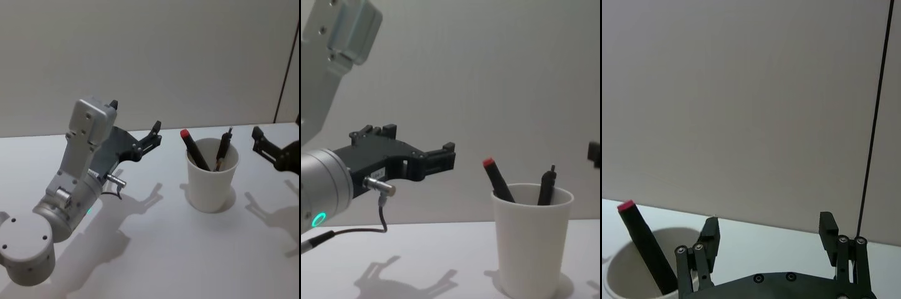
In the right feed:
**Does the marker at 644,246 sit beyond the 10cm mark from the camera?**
Yes

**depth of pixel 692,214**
49.0cm

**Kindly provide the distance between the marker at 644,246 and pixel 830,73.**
29.8cm

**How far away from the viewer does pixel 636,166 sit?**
50.1cm

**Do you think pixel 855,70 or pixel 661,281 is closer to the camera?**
Pixel 661,281

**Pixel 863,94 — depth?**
32.0cm

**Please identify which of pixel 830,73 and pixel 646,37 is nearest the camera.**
Pixel 830,73

